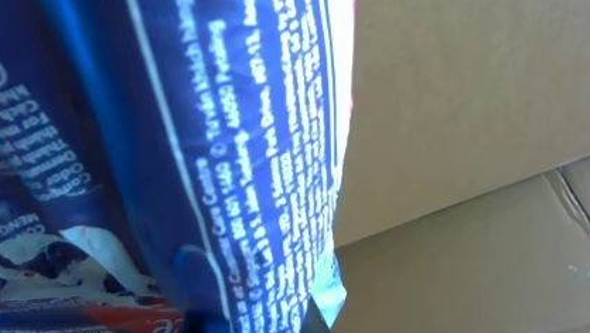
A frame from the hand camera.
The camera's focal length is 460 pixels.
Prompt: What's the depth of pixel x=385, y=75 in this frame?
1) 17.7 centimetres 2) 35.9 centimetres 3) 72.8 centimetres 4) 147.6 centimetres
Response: 2)

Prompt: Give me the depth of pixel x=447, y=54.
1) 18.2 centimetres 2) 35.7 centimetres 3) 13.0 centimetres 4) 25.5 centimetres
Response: 2)

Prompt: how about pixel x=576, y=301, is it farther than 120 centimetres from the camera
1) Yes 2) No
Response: 2)

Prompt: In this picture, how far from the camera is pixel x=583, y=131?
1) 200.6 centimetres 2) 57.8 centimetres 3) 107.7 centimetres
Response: 2)

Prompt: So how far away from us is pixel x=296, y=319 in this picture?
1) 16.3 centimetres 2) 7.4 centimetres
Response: 2)

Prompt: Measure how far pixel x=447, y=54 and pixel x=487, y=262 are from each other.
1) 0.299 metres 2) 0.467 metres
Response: 2)

